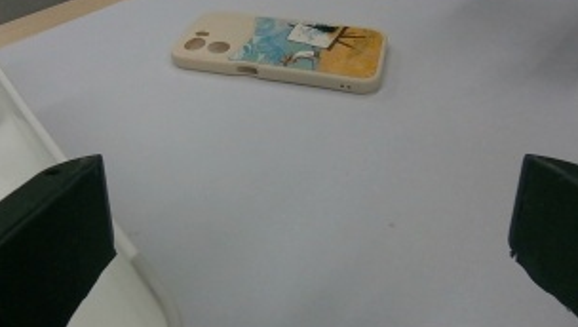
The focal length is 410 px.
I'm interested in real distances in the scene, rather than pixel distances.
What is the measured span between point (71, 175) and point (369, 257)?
16.4cm

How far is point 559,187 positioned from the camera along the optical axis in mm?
79

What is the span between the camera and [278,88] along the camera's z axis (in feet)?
1.018

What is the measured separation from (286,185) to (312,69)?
10.3cm

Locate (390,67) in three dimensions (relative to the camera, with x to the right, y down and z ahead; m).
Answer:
(0.081, -0.077, 0.328)

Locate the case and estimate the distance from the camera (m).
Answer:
[282, 50], 0.321 m

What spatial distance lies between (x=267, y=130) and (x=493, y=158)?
144mm

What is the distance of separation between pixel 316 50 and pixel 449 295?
20.1 cm

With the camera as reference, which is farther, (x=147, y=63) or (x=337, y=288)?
(x=147, y=63)

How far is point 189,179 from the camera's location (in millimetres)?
247

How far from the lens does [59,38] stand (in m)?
0.366

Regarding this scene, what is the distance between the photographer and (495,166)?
25.5 centimetres

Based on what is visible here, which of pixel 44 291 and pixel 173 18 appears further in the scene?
pixel 173 18

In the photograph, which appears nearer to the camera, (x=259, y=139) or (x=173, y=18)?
(x=259, y=139)

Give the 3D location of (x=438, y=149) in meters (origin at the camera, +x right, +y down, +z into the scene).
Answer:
(0.095, -0.009, 0.265)

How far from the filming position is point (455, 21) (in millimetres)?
378

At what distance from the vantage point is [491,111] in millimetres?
290

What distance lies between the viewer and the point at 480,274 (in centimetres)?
20.5
